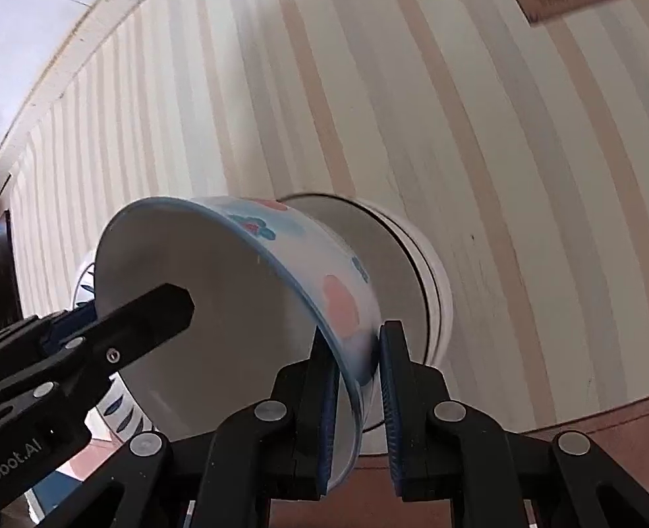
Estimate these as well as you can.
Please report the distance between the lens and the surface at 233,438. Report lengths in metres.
0.070
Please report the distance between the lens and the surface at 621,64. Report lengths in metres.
0.148
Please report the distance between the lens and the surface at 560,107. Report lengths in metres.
0.169
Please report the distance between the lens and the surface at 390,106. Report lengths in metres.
0.215
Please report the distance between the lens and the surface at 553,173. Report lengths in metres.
0.175
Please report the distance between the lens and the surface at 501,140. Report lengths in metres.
0.187
